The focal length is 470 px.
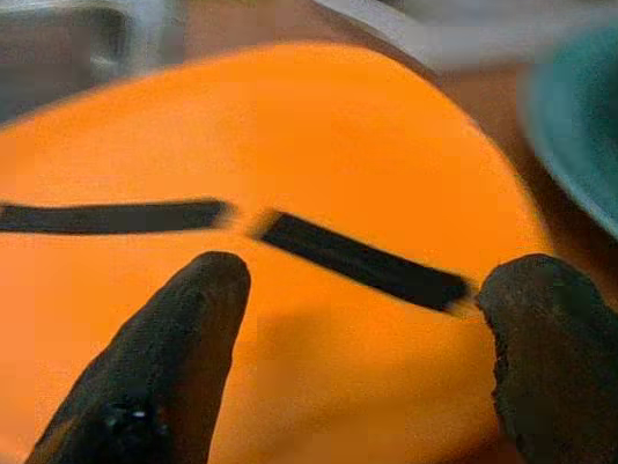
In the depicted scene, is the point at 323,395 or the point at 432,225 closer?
the point at 323,395

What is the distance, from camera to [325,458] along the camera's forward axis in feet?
0.335

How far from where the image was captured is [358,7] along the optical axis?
31.4 centimetres

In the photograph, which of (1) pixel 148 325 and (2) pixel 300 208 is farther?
(2) pixel 300 208

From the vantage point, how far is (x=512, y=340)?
0.086 metres

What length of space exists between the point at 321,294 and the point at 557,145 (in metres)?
0.101

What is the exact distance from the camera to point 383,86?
22.4 cm

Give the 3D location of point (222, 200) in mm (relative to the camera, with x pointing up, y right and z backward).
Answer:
(12, -33, -183)

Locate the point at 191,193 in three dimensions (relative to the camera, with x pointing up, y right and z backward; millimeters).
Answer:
(15, -47, -188)

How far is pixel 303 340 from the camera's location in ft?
0.433

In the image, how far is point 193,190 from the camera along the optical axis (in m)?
0.189

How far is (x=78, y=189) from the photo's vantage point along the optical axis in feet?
0.634

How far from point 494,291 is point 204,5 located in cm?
40.0

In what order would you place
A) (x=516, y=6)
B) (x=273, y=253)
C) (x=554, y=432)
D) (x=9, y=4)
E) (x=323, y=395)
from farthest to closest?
(x=9, y=4), (x=516, y=6), (x=273, y=253), (x=323, y=395), (x=554, y=432)

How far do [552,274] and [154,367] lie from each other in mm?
67

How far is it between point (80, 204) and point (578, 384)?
0.593ft

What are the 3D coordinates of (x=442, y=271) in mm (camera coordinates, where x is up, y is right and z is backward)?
(-13, 43, -149)

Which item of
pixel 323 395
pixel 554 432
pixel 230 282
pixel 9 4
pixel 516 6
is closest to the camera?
pixel 554 432

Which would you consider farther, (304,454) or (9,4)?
(9,4)

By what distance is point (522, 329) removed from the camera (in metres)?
0.082

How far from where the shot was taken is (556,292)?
7.6 centimetres

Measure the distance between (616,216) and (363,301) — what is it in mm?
83

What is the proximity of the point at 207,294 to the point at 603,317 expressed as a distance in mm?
65
